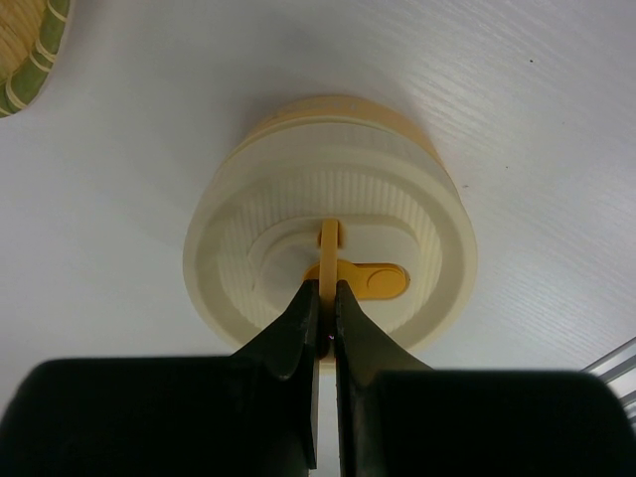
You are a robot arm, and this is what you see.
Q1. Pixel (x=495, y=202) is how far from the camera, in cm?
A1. 20 cm

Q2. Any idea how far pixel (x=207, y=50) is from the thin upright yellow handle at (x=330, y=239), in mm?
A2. 107 mm

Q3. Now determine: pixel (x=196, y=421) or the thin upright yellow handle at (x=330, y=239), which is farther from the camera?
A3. the thin upright yellow handle at (x=330, y=239)

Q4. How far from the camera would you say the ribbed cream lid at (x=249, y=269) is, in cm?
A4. 16 cm

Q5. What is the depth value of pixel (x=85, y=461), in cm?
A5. 3 cm

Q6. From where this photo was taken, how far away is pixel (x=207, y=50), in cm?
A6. 17 cm

